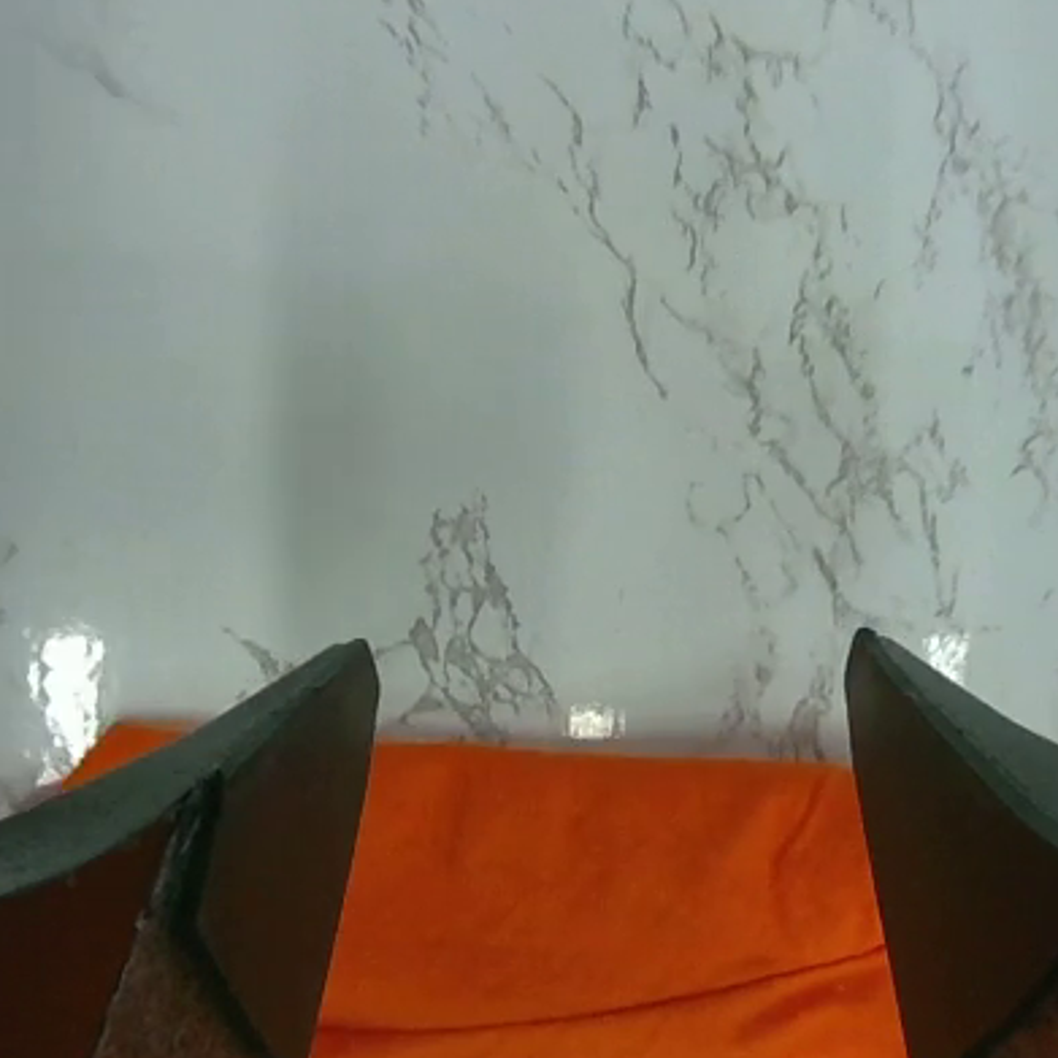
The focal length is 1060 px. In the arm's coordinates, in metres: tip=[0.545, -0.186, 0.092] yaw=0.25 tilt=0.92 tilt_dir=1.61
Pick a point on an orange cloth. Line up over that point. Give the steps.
Orange cloth: at (612, 964)
Where the gripper would land: (512, 628)
Error right in the picture ≈ 0.019 m
Error up in the picture ≈ -0.069 m
Picture right, in the arm's axes = (cos(yaw), sin(yaw)) = (cos(0.25), sin(0.25)) = (0.969, 0.247)
Picture up, in the arm's axes = (-sin(yaw), cos(yaw)) = (-0.247, 0.969)
Move = error right × picture right + error up × picture up = 0.019 × (0.969, 0.247) + (-0.069) × (-0.247, 0.969) = (0.035, -0.062) m
Target = tip + move = (0.545, -0.186) + (0.035, -0.062) = (0.580, -0.248) m
Distance to move = √(0.035² + (-0.062)²) = 0.071 m
Lined up already (within 0.02 m)? 0.071 ≥ 0.02, so no
